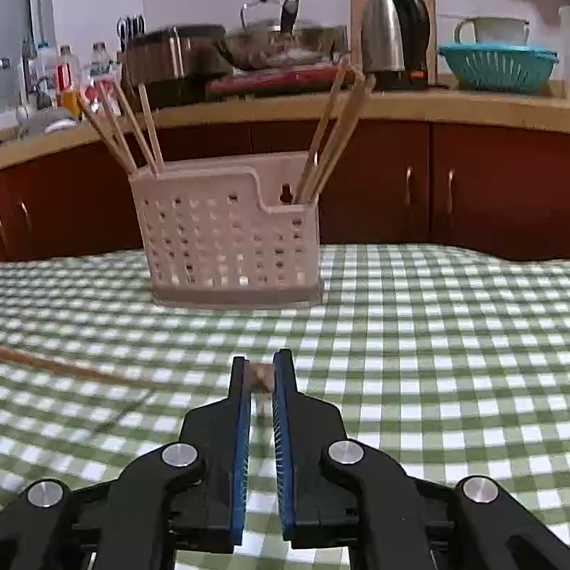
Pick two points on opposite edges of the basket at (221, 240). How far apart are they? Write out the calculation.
Real span: about 18.1 cm
Opposite edges: (142, 240), (318, 226)
Apparent span = sqrt((318 - 142)^2 + (240 - 226)^2) = 177 px
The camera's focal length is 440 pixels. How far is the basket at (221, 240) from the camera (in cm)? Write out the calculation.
Depth = focal length * real span / apparent span = 440 * 18.1 / 177 = 45.0 cm
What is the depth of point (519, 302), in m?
0.39
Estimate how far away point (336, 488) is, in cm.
7.0
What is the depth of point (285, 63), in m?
0.96
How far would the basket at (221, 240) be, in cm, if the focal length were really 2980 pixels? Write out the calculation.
Depth = focal length * real span / apparent span = 2980 * 18.1 / 177 = 304.7 cm
